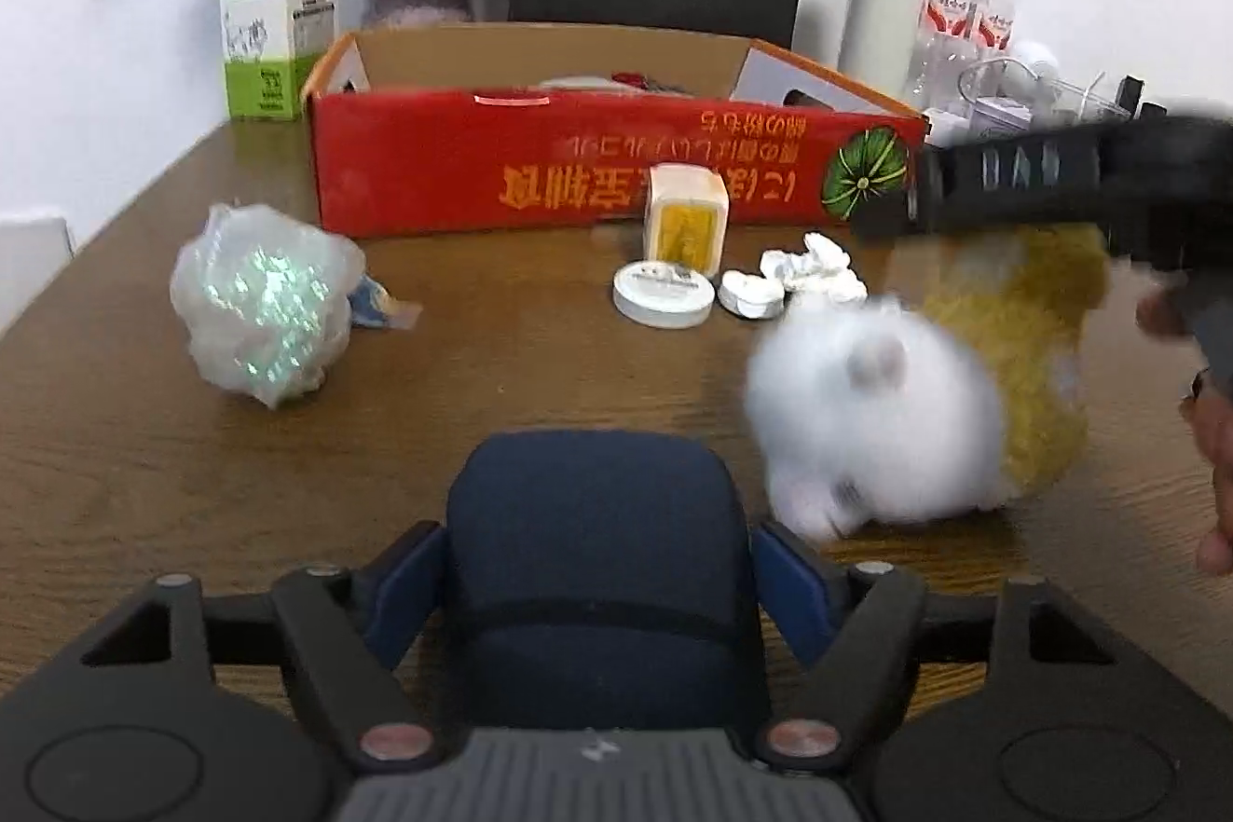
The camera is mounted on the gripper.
> After a pan to centre the plush toy that stops halfway, on which side of centre does the plush toy remain, left or right?
right
> If a radar at the camera scanned the scene, which of the round white lid or the plush toy would give the shorter echo delay?
the plush toy
> If you scanned the image starting at its left edge, which would you reach last, the plush toy or the round white lid?
the plush toy
> Assuming x increases rightward, does the crumpled plastic bag seen at <267, 308> have a smaller x-coordinate than the image's centre pixel?
yes
